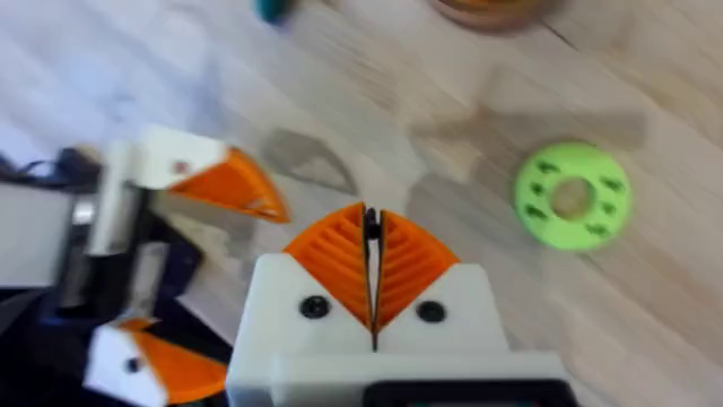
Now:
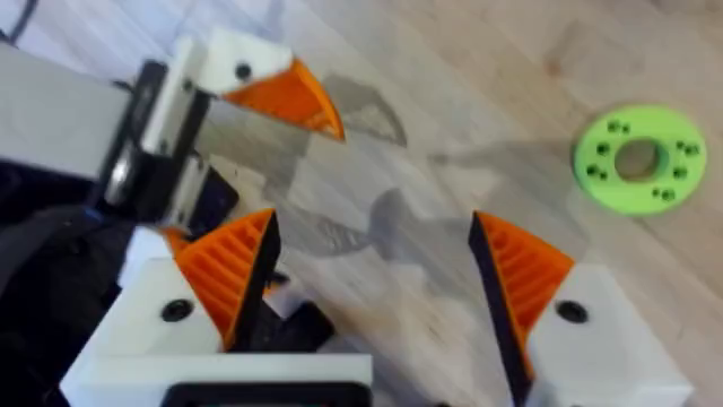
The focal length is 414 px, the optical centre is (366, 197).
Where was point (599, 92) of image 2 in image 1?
[530, 132]
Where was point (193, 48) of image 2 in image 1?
[123, 150]
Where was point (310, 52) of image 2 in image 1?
[254, 109]
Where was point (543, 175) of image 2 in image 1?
[487, 214]
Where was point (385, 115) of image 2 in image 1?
[333, 166]
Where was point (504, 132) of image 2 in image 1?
[446, 176]
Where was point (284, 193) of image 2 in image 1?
[246, 247]
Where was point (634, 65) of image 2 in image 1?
[559, 105]
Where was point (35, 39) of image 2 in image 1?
out of view
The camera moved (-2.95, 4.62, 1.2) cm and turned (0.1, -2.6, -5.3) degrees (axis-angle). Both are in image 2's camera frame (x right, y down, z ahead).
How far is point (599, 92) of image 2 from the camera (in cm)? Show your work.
Same point in image 1: (530, 132)
Lens distortion: small
With the camera's turn undone = (530, 132) rotated by (-0.1, 2.6, 5.3) degrees = (558, 148)
Disparity in y = 148 - 92 = 56 px
Pixels from centre = 148 - 197 = -49 px
Depth = (focal length · move down - pixels from centre · move ahead) / disparity = (414 · 4.62 - (-49) · 1.2) / 56 = (1912.68 - (-58.8)) / 56 = 1971.48 / 56 = 35.2 cm
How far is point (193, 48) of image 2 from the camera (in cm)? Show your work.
Same point in image 1: (123, 150)
Lens distortion: small
With the camera's turn undone = (123, 150) rotated by (-0.1, 2.6, 5.3) degrees = (153, 131)
Disparity in y = 131 - 48 = 83 px
Pixels from centre = 131 - 197 = -66 px
Depth = (focal length · move down - pixels from centre · move ahead) / disparity = (414 · 4.62 - (-66) · 1.2) / 83 = (1912.68 - (-79.2)) / 83 = 1991.88 / 83 = 24.0 cm
